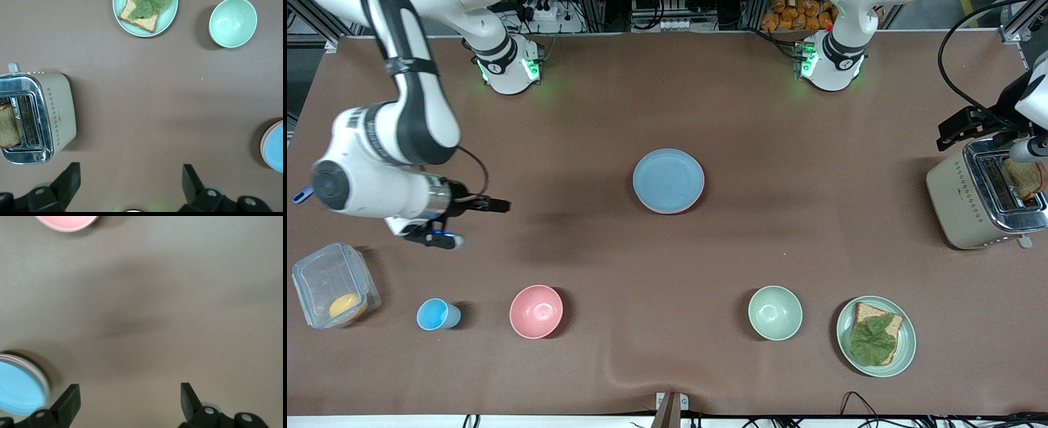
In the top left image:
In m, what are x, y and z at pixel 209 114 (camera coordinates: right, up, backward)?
(0.238, -0.029, -0.606)

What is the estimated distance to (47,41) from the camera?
58.4 cm

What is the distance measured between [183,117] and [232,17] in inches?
13.81

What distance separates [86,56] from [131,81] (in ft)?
0.570

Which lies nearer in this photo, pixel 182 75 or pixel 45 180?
pixel 182 75

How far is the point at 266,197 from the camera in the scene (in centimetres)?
65.6

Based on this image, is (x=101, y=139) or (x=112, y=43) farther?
(x=101, y=139)

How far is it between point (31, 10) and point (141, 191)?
2.458 ft

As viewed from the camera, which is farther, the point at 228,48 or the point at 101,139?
the point at 101,139

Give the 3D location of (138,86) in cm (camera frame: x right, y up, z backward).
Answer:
(-1.2, 6.8, -59.9)

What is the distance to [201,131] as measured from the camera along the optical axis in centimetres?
61.9

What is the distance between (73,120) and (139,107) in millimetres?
234

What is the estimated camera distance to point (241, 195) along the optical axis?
66.0 cm

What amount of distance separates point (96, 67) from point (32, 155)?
1.082 ft

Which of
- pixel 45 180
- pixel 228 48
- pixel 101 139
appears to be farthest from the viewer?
pixel 45 180

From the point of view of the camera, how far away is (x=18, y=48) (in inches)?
23.34

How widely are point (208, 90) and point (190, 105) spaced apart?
8.0cm

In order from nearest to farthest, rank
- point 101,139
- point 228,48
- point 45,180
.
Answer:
point 228,48 < point 101,139 < point 45,180

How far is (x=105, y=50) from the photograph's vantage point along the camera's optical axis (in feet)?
1.908

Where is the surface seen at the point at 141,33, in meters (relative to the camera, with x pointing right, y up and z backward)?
(-0.001, 0.231, -0.556)

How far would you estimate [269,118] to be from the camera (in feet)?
1.967

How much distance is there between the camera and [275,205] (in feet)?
2.169

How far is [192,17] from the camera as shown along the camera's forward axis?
1.803 feet
